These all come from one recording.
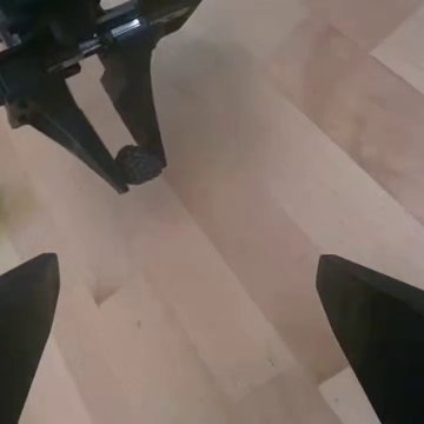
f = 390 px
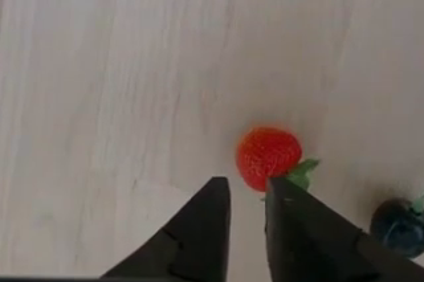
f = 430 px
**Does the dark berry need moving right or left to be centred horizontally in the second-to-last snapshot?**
right

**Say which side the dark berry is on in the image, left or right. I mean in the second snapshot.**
right

